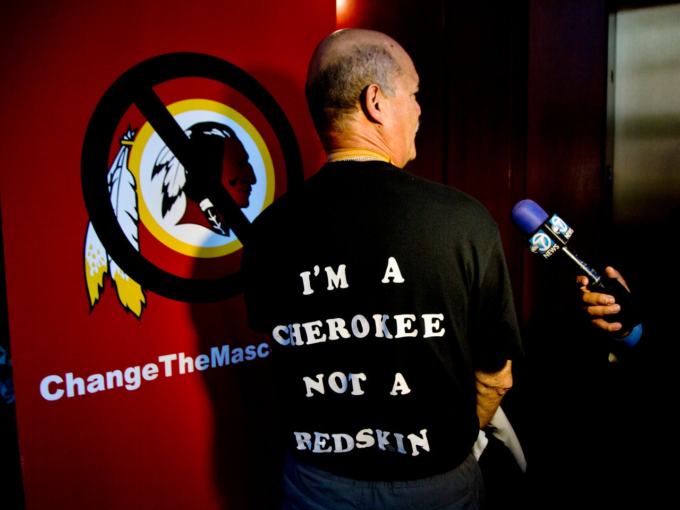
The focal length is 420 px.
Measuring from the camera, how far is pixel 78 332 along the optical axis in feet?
3.98

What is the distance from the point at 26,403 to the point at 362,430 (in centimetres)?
93

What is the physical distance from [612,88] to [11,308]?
7.70ft

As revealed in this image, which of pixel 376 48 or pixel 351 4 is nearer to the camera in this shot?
pixel 376 48

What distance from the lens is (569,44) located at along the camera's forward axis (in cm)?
184

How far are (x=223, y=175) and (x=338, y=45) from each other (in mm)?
635

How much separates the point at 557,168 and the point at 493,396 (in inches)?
48.3

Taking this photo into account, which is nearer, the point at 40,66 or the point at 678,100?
the point at 40,66

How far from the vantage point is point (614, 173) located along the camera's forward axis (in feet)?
6.17

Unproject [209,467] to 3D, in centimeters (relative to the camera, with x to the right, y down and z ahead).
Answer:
(-45, 72, 144)

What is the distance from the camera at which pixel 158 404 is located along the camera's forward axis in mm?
1351

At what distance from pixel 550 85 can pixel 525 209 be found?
3.35ft

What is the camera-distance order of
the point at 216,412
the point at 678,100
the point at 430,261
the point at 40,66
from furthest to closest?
the point at 678,100 → the point at 216,412 → the point at 40,66 → the point at 430,261

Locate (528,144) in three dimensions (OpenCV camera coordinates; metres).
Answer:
(0.83, -0.48, 1.85)

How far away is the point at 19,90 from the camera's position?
3.67 feet

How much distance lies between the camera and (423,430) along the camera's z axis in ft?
2.99

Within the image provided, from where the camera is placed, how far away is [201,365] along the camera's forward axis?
4.67ft

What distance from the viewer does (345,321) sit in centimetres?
92

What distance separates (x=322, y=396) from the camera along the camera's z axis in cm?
95

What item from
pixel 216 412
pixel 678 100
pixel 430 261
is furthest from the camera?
pixel 678 100

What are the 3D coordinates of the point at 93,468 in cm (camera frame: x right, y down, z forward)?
(-72, 63, 124)

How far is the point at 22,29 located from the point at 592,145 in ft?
6.85
